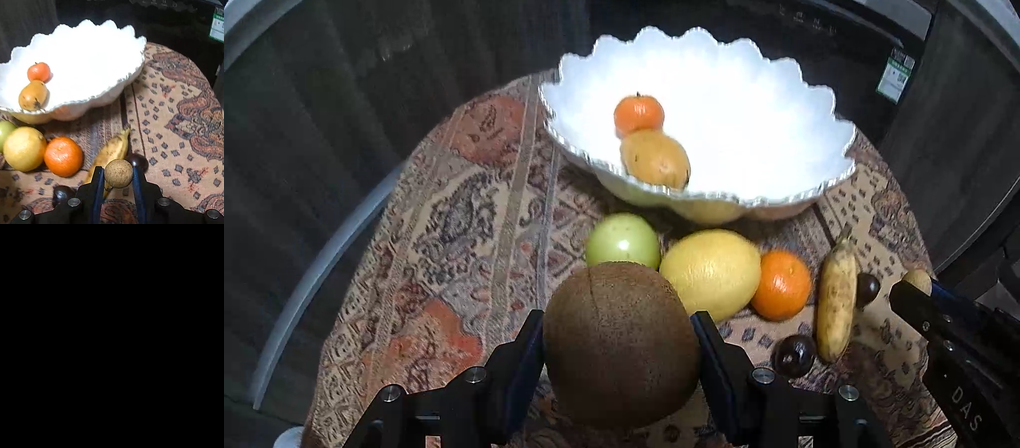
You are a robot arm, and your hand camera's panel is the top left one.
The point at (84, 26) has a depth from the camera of 345 mm.
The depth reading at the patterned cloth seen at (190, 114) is 225 mm.
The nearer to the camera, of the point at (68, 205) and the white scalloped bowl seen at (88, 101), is the point at (68, 205).
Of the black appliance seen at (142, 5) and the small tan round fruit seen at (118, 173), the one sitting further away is the black appliance.
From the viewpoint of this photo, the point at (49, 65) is 335 mm away.
